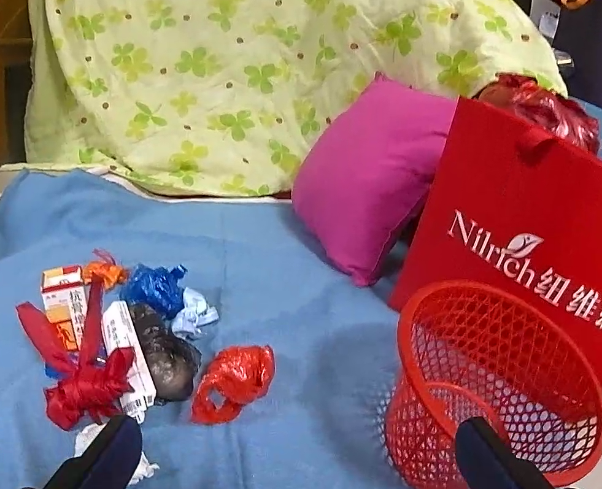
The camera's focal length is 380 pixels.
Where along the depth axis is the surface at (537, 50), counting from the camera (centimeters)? I'd estimate 58.7 centimeters.
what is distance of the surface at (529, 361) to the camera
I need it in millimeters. It's roughly 362 millimeters from the lens.
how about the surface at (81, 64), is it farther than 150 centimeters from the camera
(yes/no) no
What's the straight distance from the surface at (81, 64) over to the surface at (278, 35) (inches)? Roughly 21.8 inches in a straight line.
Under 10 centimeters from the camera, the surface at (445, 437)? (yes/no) no
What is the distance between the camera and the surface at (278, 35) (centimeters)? Roughly 96.6 centimeters from the viewpoint.
